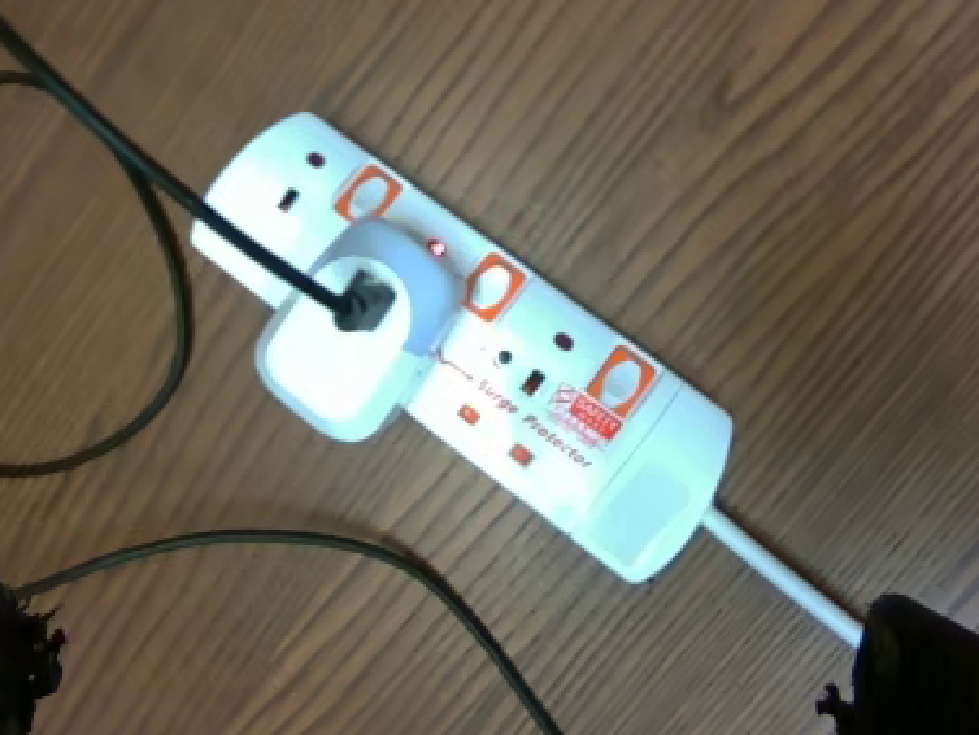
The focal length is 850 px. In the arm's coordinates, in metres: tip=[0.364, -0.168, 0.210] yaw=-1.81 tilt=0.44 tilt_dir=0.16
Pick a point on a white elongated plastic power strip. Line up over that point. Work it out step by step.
White elongated plastic power strip: at (567, 411)
Spot straight below the gripper: (557, 417)
Gap right in the picture: about 0.003 m
Gap up in the picture: about 0.002 m
Picture right, in the arm's axes = (cos(yaw), sin(yaw)) = (cos(-1.81), sin(-1.81)) = (-0.237, -0.972)
Picture up, in the arm's axes = (-sin(yaw), cos(yaw)) = (0.972, -0.237)
Move = gap right * picture right + gap up * picture up = 0.003 * (-0.237, -0.972) + 0.002 * (0.972, -0.237) = (0.001, -0.003) m
Goal = tip + move = (0.364, -0.168) + (0.001, -0.003) = (0.365, -0.171) m
Length of the move = sqrt(0.001^2 + (-0.003)^2) = 0.003 m
Lined up before the move (within 0.02 m)? 0.003 < 0.02, so yes
